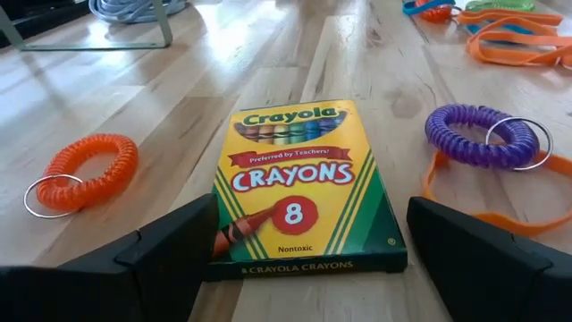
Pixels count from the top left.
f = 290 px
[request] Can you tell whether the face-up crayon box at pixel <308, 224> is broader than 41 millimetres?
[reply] Yes
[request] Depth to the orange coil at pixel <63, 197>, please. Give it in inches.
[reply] Its depth is about 5.1 inches.
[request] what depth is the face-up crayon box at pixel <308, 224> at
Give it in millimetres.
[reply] Around 104 millimetres.
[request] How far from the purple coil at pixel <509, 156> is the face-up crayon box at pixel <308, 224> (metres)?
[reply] Looks like 0.080 metres.
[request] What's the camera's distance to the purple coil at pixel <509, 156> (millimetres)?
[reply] Maybe 107 millimetres.
